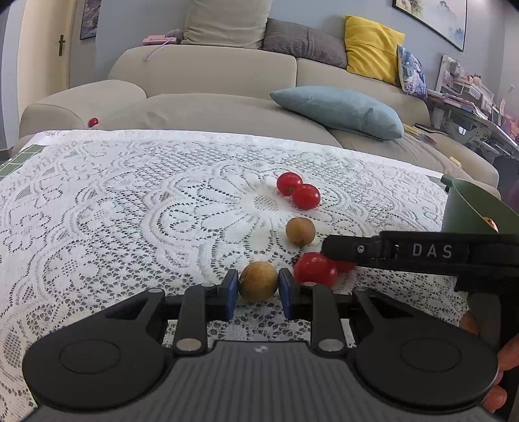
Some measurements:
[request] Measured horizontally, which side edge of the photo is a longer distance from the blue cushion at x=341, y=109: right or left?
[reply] left
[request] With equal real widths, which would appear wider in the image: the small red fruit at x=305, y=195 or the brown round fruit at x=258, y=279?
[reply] the brown round fruit
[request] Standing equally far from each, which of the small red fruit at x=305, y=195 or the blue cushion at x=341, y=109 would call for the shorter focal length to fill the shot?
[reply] the blue cushion
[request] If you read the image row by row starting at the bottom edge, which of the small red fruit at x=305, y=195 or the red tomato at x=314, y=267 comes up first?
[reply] the red tomato
